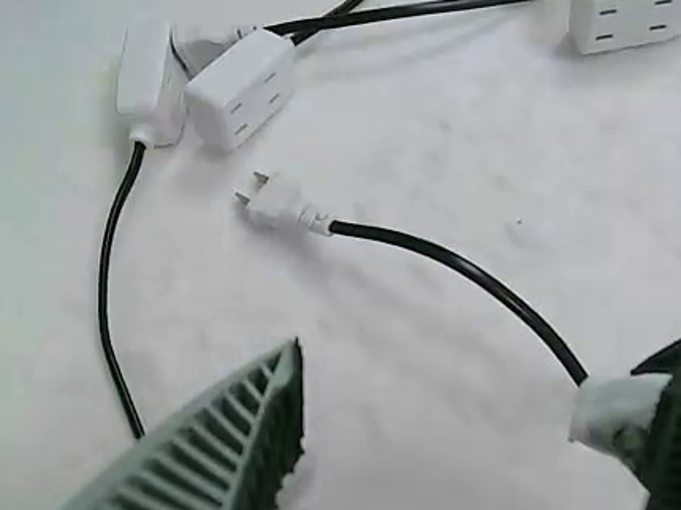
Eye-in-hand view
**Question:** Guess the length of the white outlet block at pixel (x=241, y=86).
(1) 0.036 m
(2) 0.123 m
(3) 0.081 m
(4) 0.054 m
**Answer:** 4

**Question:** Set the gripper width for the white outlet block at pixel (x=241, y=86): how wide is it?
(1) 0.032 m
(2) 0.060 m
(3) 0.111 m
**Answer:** 1

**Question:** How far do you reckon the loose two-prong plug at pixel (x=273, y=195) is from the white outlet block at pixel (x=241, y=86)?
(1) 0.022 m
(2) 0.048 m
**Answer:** 2

